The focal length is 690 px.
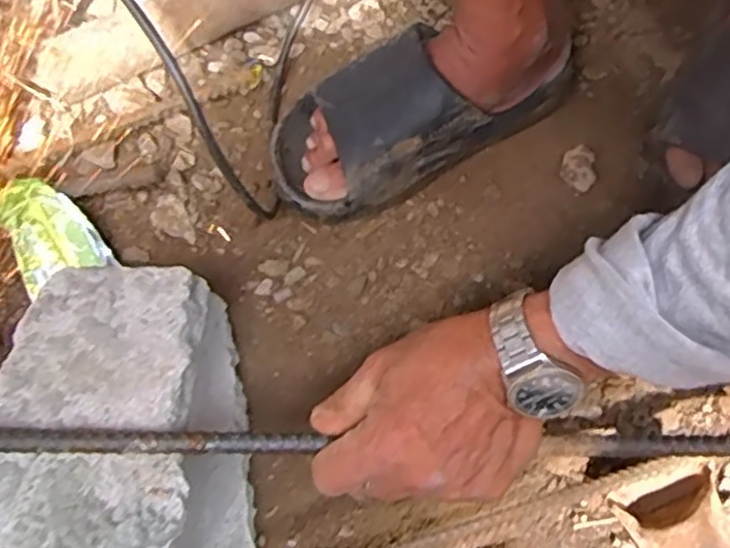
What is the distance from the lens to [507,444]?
1.127 ft

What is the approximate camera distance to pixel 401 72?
505 millimetres

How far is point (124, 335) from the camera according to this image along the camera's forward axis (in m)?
0.406

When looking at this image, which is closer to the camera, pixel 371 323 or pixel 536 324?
pixel 536 324

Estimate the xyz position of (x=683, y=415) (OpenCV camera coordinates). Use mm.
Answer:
(228, 101, 474)

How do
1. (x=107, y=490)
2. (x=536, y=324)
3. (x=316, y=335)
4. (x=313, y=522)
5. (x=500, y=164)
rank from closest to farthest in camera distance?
(x=536, y=324) < (x=107, y=490) < (x=313, y=522) < (x=316, y=335) < (x=500, y=164)

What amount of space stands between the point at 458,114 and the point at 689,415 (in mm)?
274

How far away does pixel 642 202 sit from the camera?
0.535 metres

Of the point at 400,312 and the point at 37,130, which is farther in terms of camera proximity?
the point at 37,130

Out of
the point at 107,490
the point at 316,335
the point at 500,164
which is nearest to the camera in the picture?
the point at 107,490

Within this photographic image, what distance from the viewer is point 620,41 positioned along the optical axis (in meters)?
0.615

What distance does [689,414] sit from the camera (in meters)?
0.475

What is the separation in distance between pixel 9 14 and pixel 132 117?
17.2cm

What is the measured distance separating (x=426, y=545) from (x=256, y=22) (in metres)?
0.438

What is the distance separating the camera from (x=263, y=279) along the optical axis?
52.5 centimetres

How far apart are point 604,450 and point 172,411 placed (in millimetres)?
239

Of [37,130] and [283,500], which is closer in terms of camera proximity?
[283,500]

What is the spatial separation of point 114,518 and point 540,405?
22.3 centimetres

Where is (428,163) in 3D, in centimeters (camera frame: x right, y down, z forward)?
(4.9, -8.4, 52.4)

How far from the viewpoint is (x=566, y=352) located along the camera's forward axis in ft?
1.025

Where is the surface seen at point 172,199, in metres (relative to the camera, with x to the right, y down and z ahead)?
(-0.146, -0.056, 0.544)

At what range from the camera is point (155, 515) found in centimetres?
35.8

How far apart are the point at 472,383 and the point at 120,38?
39.3 cm
